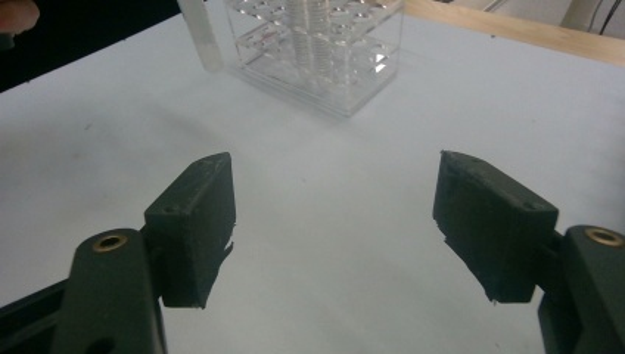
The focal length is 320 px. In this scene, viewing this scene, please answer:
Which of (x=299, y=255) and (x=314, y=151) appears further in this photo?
(x=314, y=151)

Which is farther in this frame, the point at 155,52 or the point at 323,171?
the point at 155,52

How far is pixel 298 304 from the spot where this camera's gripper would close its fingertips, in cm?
10.3

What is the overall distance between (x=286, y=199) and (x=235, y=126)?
0.10 meters

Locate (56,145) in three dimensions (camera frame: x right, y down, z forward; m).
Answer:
(-0.243, -0.030, 0.302)

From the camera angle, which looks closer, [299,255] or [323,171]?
[299,255]

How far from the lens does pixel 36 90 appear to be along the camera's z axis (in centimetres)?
36.8

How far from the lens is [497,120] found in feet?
0.89

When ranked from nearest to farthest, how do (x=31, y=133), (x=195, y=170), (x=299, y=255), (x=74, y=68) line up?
(x=195, y=170)
(x=299, y=255)
(x=31, y=133)
(x=74, y=68)

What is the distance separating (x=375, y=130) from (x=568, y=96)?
17.6cm

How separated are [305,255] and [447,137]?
153 millimetres

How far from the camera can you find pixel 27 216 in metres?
0.25

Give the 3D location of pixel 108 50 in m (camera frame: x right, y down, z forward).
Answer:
(-0.270, -0.167, 0.421)

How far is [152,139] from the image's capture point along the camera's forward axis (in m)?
0.30

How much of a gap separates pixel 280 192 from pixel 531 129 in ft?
0.69

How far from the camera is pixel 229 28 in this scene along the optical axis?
1.426 ft

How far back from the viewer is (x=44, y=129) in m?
0.32

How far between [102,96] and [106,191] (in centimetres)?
15.0

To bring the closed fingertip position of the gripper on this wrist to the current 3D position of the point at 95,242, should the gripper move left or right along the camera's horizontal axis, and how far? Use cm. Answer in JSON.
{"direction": "left", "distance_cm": 5.5}

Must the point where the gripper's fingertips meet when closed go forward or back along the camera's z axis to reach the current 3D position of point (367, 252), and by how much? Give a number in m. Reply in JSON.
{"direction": "forward", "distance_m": 0.093}

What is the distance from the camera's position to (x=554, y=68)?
30.9cm

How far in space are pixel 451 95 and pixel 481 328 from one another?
0.21 m

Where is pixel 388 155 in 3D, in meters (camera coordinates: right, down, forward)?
(0.061, -0.017, 0.257)

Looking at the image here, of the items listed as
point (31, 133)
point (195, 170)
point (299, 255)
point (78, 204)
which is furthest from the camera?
point (31, 133)

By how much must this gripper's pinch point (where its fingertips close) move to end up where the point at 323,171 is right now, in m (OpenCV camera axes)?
(0.000, -0.010, 0.140)

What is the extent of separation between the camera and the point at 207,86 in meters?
0.35

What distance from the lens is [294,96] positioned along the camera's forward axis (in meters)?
0.32
